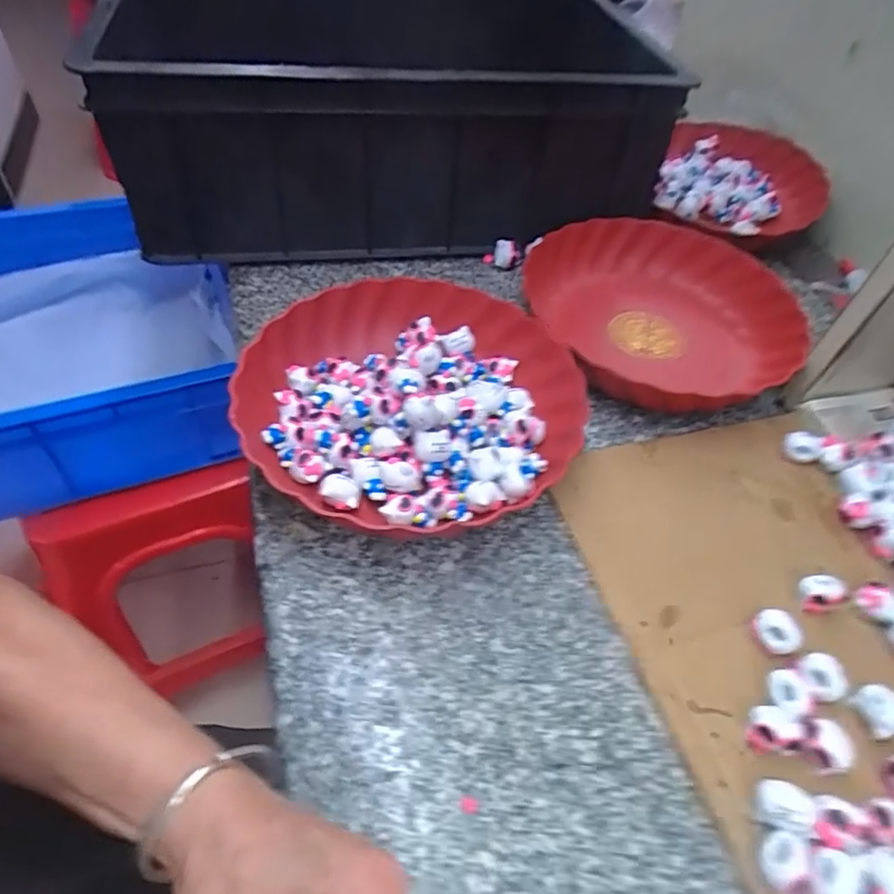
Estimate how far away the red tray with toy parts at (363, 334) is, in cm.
44.2
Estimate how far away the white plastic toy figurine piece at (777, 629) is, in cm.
35.9
